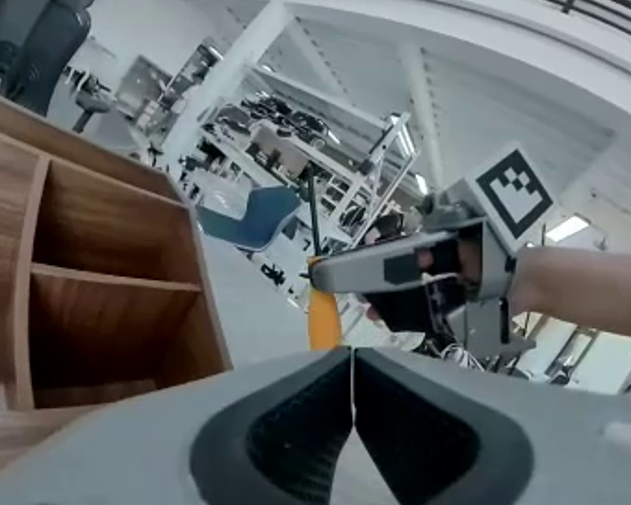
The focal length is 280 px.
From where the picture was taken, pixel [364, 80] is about 365.3 cm away.
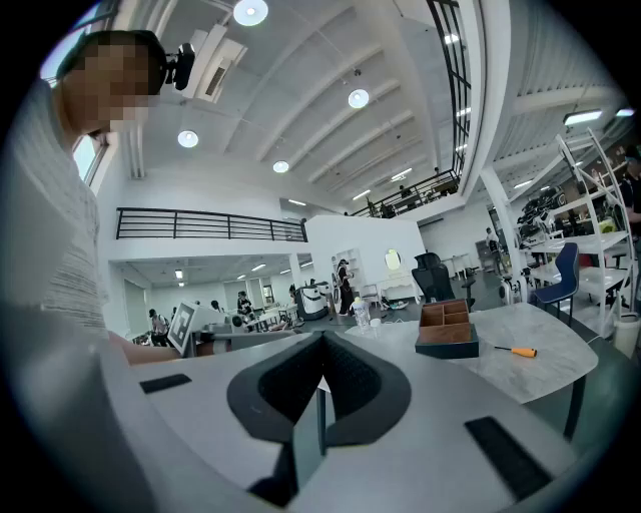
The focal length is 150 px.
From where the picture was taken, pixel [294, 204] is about 611.7 cm away.
